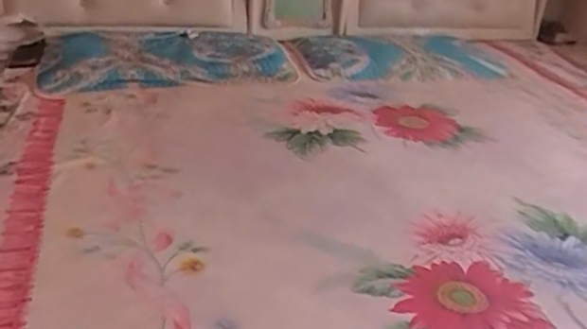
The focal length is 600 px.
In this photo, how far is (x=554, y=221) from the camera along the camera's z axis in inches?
44.81

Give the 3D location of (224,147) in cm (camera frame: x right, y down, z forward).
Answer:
(-15.2, -3.9, 133.5)

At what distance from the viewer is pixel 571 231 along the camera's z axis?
1.12 meters

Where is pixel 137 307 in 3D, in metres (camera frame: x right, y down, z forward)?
(-0.222, 0.204, 0.859)

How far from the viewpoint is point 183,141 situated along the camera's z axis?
1341 millimetres

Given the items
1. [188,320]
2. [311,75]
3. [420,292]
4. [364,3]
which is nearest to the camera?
[188,320]

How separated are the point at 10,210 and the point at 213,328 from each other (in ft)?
1.52

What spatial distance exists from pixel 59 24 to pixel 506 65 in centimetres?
142.9

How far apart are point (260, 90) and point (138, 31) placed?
453mm

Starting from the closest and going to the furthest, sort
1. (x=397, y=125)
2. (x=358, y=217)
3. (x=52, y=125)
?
(x=358, y=217), (x=52, y=125), (x=397, y=125)

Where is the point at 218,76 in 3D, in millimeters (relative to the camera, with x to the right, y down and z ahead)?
(-202, -238, 1620)

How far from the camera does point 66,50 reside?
1.64m

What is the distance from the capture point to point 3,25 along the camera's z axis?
1.74 metres

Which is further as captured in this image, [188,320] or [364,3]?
[364,3]

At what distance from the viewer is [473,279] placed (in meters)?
0.97

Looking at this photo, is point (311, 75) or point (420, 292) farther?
point (311, 75)

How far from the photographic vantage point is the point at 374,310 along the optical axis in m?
0.87

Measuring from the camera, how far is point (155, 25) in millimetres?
1784

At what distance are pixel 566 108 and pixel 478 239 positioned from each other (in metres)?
1.12

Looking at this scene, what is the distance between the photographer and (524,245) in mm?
1056

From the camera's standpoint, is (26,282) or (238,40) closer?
(26,282)

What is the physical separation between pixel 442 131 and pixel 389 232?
56.6cm

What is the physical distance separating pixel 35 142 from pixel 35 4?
26.06 inches
